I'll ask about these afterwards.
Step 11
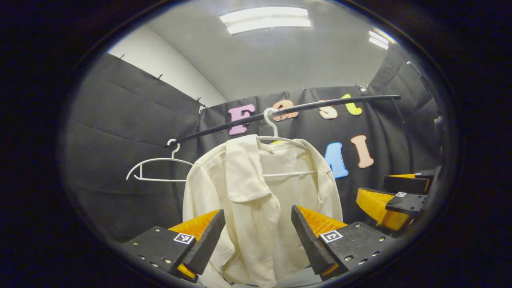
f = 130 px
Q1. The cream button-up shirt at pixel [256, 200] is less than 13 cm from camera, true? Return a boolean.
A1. False

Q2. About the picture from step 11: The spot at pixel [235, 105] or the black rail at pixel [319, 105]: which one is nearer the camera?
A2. The black rail at pixel [319, 105].

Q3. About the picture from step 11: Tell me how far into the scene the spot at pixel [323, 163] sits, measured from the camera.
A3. 29.2 cm.

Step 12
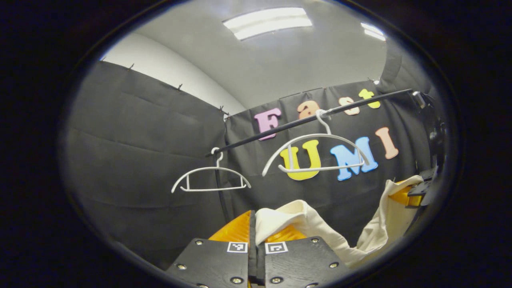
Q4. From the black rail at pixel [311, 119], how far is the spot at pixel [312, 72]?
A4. 247.2 cm.

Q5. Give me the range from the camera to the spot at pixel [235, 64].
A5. 182.0 cm.

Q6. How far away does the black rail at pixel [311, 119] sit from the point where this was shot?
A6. 36.3 cm.

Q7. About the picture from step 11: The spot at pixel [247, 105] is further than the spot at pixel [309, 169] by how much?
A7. 87.4 cm.

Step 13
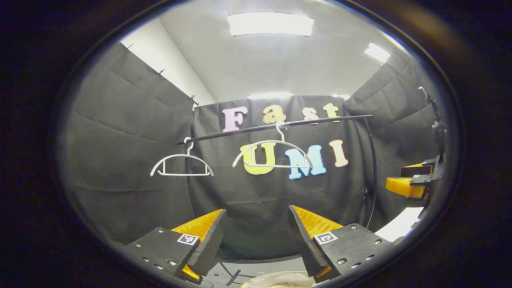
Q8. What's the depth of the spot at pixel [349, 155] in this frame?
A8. 95.9 cm.

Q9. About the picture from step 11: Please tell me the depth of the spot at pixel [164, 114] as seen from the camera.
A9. 88.4 cm.

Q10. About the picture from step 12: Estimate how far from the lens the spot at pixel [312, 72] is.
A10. 200.0 cm.

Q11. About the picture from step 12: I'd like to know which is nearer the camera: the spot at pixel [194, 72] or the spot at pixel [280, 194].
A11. The spot at pixel [280, 194].

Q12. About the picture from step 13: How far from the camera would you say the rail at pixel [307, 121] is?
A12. 49.9 cm.

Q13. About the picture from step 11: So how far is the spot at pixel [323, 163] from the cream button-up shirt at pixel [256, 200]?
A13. 19.9 cm.

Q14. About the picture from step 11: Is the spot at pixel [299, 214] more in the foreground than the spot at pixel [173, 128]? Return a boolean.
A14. True

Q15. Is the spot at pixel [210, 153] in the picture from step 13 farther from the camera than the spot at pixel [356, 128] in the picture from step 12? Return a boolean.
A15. True

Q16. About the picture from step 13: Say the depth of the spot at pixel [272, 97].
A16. 133.3 cm.

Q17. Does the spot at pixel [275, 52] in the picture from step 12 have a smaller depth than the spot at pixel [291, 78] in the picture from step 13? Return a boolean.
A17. True

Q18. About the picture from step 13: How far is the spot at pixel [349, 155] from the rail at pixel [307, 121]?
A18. 83.6 cm.

